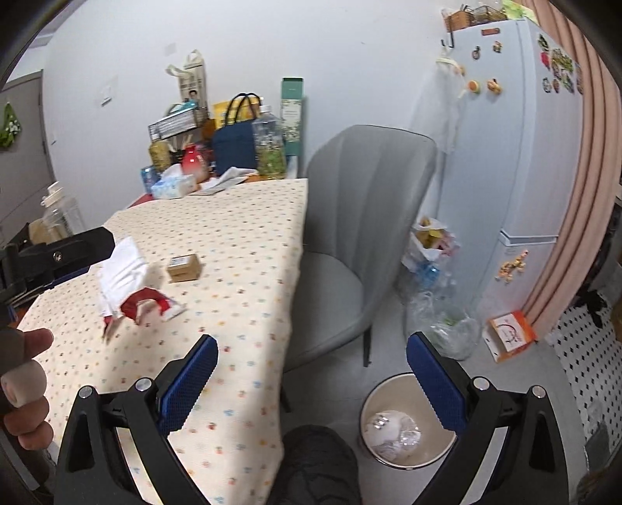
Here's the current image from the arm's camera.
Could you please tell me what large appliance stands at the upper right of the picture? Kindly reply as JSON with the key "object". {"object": "refrigerator"}
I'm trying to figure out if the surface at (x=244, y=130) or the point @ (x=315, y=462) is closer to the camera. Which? The point @ (x=315, y=462).
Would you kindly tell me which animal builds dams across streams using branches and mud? The beaver
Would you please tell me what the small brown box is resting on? The table with the patterned cloth
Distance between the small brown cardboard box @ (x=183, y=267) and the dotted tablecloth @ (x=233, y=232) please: 14.2 cm.
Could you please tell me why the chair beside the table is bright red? The chair beside the table is actually grey, not bright red.
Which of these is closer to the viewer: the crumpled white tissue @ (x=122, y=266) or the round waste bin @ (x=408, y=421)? The crumpled white tissue.
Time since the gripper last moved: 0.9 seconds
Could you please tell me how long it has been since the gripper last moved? It has been 0.9 seconds since the gripper last moved.
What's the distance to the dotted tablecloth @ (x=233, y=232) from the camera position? 43.6 cm.
